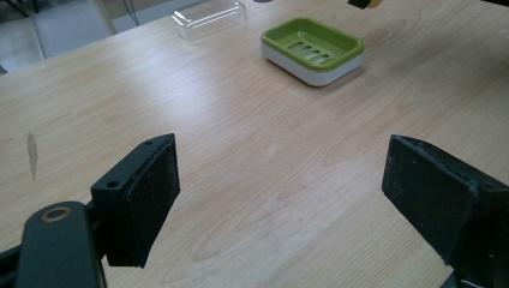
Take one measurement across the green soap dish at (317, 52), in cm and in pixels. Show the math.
Physical span ≈ 13.5 cm
Edge pixels: (266, 31), (351, 69)
Apparent span = sqrt((351 - 266)^2 + (69 - 31)^2) = 93 px
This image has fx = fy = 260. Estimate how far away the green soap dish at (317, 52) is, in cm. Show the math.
Distance = focal length * physical span / apparent span = 260 * 13.5 / 93 = 37.7 cm
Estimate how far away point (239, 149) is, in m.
0.288
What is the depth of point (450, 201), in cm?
6.8
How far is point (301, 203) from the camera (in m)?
0.240
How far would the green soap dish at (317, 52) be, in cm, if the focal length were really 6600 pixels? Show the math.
Distance = focal length * physical span / apparent span = 6600 * 13.5 / 93 = 958.1 cm
